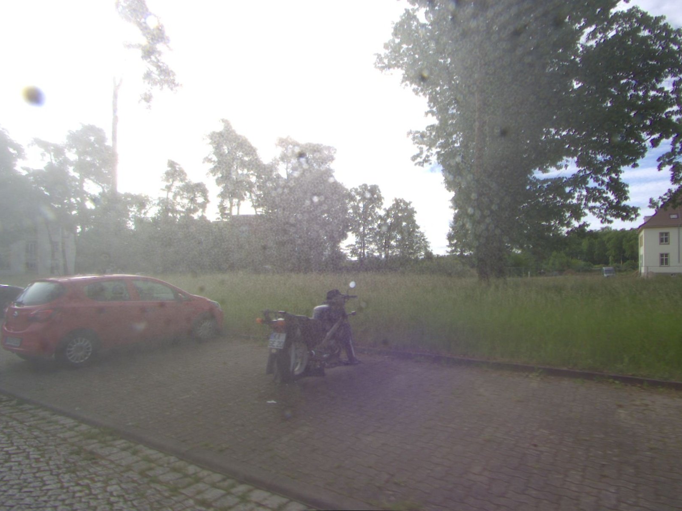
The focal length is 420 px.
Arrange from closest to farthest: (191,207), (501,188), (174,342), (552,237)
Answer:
(174,342)
(501,188)
(552,237)
(191,207)

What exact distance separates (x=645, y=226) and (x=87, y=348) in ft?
305

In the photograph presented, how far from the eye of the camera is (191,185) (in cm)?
7778

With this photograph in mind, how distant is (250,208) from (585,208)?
5385 cm

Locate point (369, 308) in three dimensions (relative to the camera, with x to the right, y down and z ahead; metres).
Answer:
(0.61, 1.10, 8.85)

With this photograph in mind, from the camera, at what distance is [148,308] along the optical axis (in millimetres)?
7896

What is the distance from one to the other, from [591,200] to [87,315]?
27745 millimetres

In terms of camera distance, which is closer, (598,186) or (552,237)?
(598,186)

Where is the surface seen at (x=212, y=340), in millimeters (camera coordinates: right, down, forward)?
(-2803, 1794, 9147)

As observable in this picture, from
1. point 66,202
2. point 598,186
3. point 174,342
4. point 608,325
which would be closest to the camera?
point 608,325

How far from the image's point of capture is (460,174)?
87.8 ft

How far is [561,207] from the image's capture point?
88.7 ft

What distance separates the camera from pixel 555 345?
6381mm

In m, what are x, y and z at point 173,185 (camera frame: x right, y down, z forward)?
(-31.74, -12.67, 80.41)

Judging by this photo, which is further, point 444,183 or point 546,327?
point 444,183

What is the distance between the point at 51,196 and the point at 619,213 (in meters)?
82.3

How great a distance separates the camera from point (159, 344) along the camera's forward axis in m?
8.92

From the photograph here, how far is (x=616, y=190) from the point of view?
2327cm

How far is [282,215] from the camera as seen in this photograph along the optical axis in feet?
246

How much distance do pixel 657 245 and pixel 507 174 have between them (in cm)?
7524

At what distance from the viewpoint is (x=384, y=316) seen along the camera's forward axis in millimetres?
8235

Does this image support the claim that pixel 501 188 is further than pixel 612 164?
No

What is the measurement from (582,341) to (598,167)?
70.2ft
